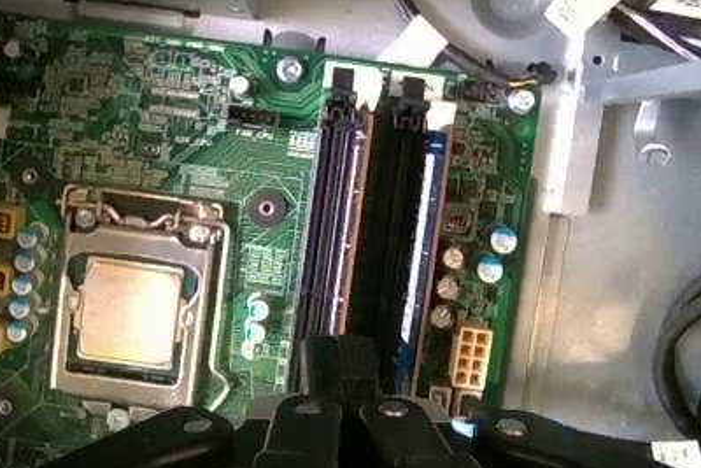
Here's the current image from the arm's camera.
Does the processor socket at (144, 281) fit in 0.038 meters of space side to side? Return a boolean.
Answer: false
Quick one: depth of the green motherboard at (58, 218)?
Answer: approximately 21.6 centimeters
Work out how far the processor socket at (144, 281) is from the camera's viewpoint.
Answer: approximately 21.3 centimeters
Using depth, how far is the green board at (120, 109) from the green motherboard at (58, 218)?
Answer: approximately 3.9 centimeters
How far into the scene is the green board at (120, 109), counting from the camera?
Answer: approximately 21.6 centimeters
